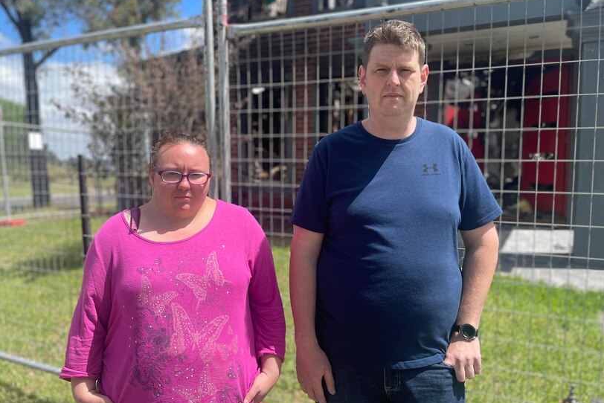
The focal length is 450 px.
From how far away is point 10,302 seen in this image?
4499mm

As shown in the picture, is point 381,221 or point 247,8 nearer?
point 381,221

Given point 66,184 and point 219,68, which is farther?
point 66,184

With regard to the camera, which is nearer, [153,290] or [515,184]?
[153,290]

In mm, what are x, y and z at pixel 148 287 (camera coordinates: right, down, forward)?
(-524, 293, 1532)

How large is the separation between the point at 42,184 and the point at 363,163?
14.4 feet

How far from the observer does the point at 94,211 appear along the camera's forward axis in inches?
165

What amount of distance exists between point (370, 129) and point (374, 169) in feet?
0.56

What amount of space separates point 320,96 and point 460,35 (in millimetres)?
1087

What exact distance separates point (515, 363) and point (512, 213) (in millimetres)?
1920

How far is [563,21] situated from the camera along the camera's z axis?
220cm

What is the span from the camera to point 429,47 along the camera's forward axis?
2.61 m

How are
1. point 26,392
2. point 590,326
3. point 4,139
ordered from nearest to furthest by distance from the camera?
1. point 26,392
2. point 590,326
3. point 4,139

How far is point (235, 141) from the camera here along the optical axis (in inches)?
131

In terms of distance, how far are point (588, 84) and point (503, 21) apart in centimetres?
51

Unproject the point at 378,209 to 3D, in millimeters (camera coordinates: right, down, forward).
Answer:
(270, 28, 1586)

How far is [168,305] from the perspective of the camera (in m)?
1.54

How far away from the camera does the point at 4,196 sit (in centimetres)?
881

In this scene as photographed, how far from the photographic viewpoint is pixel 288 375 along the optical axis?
3.62 meters

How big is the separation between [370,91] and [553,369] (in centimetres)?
325

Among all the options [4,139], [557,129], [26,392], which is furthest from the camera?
[4,139]

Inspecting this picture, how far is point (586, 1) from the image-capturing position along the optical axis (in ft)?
6.85

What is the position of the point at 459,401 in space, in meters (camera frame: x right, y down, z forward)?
(0.58, 0.74, 1.68)
